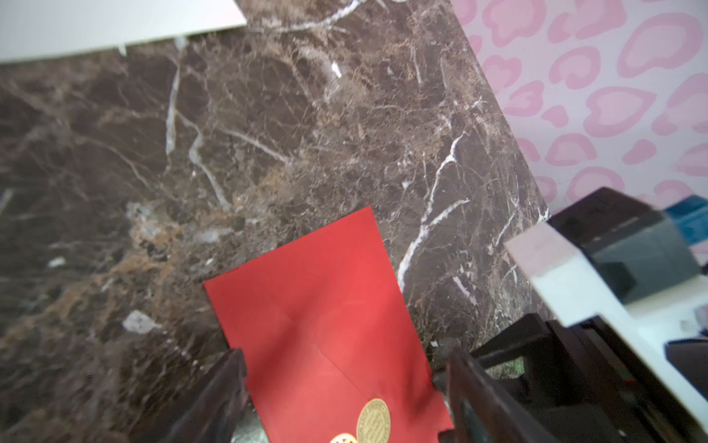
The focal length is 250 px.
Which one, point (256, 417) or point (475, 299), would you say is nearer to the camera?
point (256, 417)

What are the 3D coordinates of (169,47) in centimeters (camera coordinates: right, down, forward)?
(-8.9, -8.2, 12.5)

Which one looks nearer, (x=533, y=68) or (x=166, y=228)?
(x=166, y=228)

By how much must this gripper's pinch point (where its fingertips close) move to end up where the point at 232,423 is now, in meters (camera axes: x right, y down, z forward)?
(-0.038, 0.013, -0.012)

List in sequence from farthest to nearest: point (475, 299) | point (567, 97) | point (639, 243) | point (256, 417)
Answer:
1. point (567, 97)
2. point (475, 299)
3. point (256, 417)
4. point (639, 243)

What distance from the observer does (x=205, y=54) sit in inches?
5.32

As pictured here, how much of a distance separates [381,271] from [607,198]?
11.9 cm

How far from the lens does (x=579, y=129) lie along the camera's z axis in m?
0.415

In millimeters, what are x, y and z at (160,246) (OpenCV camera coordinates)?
(-79, 10, 106)

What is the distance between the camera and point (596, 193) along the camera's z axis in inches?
4.49

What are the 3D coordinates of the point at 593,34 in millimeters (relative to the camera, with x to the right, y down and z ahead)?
(355, -251, 356)

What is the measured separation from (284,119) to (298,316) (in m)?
0.110

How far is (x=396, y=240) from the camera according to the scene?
18.9 cm

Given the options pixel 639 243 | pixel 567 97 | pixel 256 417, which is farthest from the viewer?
pixel 567 97

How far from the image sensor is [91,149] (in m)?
0.100

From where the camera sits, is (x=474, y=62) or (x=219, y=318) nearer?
(x=219, y=318)

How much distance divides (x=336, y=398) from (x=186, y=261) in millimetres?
102

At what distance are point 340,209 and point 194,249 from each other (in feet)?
0.281

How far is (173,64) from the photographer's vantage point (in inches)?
4.91

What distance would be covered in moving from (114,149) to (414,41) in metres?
0.289

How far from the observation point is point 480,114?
0.334m

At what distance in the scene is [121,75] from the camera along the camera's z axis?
0.111 metres

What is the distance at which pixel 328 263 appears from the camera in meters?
0.151

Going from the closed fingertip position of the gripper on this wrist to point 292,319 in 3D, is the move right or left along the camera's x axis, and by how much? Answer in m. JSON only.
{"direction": "left", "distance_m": 0.029}

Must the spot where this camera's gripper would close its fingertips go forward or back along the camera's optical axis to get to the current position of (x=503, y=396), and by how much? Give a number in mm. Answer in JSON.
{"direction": "back", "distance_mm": 25}

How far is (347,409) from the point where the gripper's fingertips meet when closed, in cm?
6.4

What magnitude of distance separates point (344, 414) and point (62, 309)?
0.131 metres
